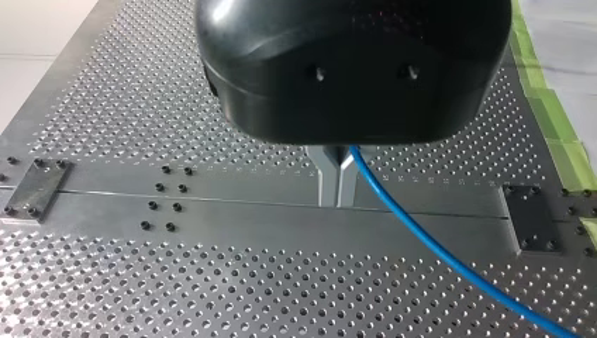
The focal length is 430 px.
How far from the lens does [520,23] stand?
827 millimetres

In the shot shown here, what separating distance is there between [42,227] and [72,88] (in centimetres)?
27.0

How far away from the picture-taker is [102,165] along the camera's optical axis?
58.2 centimetres

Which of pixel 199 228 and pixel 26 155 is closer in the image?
pixel 199 228

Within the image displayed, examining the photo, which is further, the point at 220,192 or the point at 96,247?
the point at 220,192

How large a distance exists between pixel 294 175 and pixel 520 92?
1.325 feet

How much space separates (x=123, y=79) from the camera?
701 millimetres

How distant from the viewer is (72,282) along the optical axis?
473 mm

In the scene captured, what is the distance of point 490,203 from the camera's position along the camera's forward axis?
550mm

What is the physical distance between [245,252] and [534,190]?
379 millimetres

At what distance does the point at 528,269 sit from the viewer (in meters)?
0.491

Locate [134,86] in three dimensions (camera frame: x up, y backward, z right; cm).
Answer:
(15.4, -69.1, -27.2)

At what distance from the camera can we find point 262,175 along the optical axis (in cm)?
57.5

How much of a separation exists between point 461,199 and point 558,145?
0.622 ft

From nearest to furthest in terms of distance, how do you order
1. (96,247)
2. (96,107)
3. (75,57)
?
(96,247) → (96,107) → (75,57)

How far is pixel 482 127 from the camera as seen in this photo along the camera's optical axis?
63.9 cm

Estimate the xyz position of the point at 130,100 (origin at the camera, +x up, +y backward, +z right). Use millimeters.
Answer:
(127, -669, -270)

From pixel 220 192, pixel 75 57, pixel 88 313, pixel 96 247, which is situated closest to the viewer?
pixel 88 313

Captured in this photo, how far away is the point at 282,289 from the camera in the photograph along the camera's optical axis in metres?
0.470

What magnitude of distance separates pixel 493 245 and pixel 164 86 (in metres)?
0.537

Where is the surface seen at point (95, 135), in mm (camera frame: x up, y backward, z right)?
(67, -618, -299)

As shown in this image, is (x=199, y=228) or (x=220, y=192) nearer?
(x=199, y=228)

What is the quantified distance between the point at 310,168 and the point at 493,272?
0.258 meters
